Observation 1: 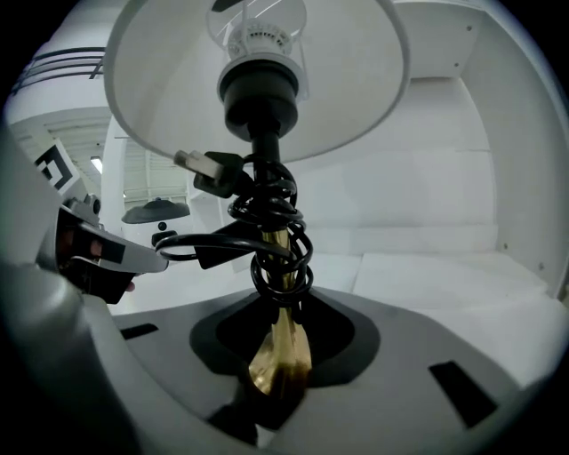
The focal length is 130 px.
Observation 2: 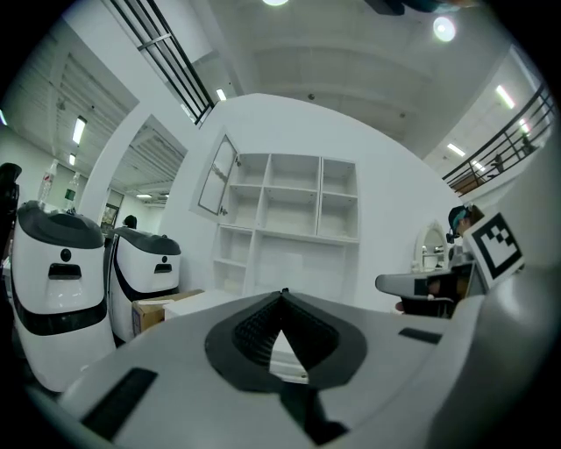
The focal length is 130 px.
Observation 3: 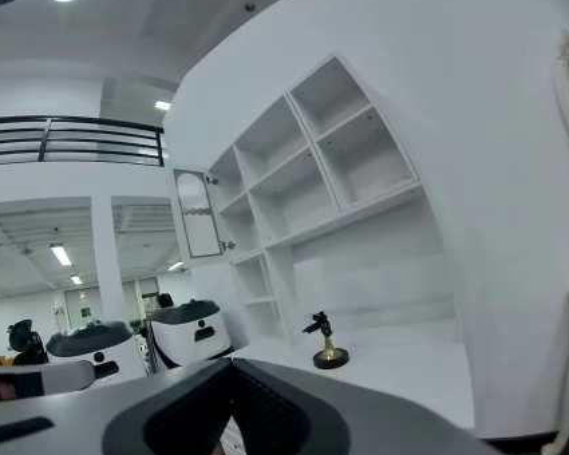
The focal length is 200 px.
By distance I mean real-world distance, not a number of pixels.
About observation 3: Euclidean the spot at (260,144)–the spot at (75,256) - 457.9cm
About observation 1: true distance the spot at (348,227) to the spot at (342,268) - 12.6cm
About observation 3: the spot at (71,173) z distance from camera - 145.6cm
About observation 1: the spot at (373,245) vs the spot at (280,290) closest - the spot at (280,290)
